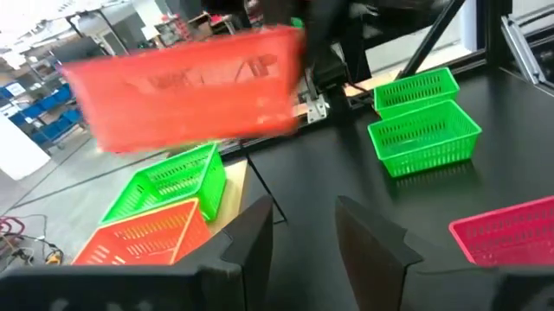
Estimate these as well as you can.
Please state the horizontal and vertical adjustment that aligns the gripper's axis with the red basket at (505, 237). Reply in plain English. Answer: To center the red basket at (505, 237) on the tool axis, the gripper moves 0.253 m to the right and 0.142 m down.
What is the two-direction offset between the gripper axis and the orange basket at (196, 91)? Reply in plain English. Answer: To center the orange basket at (196, 91) on the tool axis, the gripper moves 0.059 m to the left and 0.036 m up.
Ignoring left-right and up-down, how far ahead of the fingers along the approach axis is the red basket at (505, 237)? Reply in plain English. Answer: Approx. 0.177 m.
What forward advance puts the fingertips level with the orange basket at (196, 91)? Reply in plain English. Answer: About 0.072 m, forward only.
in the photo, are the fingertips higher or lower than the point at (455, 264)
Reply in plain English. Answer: The fingertips are higher in the photo.
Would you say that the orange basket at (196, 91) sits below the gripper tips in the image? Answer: No.
